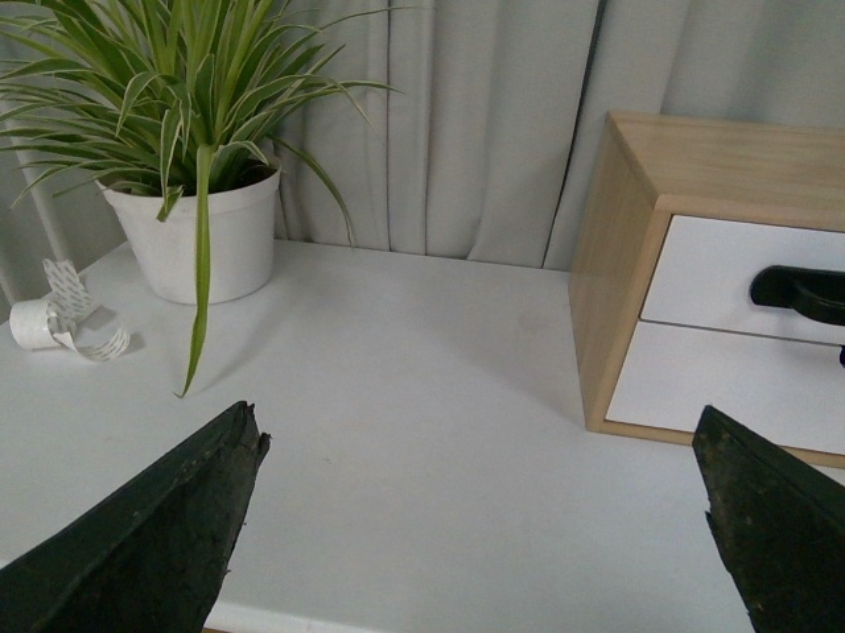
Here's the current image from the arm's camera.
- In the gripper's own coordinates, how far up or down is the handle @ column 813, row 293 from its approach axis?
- Go 84 mm down.
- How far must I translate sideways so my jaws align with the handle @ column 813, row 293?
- Close to 252 mm right.
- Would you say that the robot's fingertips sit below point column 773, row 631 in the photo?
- No.
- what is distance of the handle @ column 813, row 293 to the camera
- Somewhere near 336 mm.
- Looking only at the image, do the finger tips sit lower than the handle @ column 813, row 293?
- Yes.
